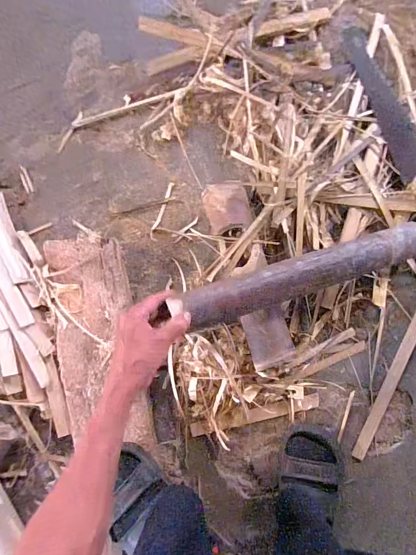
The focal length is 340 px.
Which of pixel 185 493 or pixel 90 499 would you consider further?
pixel 185 493

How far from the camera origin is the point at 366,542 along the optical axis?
462mm

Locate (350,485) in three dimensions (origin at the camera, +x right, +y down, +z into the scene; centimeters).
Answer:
(23.9, 35.0, 49.4)

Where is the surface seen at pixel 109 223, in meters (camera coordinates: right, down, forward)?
(-0.160, -0.081, 0.665)

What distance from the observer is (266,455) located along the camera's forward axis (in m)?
0.54

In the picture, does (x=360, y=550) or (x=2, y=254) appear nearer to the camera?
(x=360, y=550)

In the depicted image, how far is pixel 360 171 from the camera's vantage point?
0.60 meters

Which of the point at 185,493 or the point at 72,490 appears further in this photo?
the point at 185,493

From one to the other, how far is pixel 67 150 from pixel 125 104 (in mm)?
132

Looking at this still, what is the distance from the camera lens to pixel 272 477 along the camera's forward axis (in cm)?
53.4

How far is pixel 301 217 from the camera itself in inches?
22.44

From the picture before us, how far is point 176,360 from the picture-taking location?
573 millimetres

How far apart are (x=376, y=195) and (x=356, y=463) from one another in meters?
0.47

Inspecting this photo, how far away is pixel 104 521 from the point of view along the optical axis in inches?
13.75

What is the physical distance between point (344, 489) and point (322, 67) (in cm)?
73.8

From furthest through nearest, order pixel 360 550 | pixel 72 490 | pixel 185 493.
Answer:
pixel 185 493 > pixel 360 550 > pixel 72 490

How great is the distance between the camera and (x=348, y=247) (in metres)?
0.52

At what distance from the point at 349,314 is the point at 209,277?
245 mm

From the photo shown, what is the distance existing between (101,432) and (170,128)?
52.2cm

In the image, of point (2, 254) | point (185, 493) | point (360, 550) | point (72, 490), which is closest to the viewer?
point (72, 490)

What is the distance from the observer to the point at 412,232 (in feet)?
1.67

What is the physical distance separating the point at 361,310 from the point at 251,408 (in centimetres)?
25.3

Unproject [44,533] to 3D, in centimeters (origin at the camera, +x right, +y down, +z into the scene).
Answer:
(-15.1, 24.4, 31.8)
